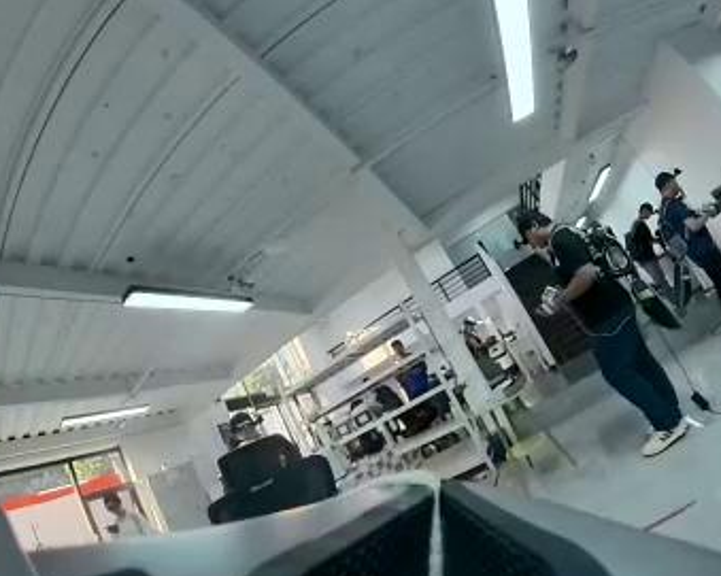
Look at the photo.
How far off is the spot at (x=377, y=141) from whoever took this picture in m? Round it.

2.5

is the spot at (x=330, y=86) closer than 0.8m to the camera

No.

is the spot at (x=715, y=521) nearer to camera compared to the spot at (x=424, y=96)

Yes.

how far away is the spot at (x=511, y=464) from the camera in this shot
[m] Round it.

2.5

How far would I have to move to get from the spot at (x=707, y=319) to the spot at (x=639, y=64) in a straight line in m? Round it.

3.0

